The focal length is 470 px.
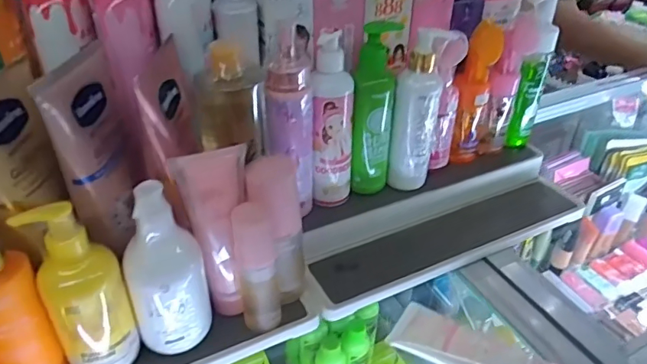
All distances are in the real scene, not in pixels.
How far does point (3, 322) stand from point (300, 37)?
0.351 m

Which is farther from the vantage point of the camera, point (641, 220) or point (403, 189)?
point (641, 220)

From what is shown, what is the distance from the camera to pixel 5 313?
0.344 m

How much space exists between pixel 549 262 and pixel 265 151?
639mm

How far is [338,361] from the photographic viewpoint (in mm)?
519

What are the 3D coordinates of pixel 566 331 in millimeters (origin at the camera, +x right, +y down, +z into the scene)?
(235, 145, 459)

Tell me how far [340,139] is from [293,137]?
0.055 meters

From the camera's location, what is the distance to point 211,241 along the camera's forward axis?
406 mm

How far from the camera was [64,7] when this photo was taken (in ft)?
1.252

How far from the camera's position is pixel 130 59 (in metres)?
0.399

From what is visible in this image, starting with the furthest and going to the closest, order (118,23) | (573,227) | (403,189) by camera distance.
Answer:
1. (573,227)
2. (403,189)
3. (118,23)

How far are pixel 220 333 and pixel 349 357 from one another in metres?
0.166

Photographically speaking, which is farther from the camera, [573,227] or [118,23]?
[573,227]

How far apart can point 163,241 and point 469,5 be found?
0.441m

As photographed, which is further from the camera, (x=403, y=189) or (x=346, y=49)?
(x=403, y=189)

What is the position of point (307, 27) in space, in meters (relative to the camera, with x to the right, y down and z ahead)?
(-0.016, -0.152, 0.467)

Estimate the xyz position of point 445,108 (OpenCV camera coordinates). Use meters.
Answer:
(0.137, -0.082, 0.532)

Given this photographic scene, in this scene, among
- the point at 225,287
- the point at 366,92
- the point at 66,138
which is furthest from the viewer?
the point at 366,92

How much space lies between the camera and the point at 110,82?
394 millimetres

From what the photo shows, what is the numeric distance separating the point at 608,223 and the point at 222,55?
0.755 meters

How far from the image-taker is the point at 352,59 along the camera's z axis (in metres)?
0.507

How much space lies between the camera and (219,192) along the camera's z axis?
1.251 ft

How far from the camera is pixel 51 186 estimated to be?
0.383 meters
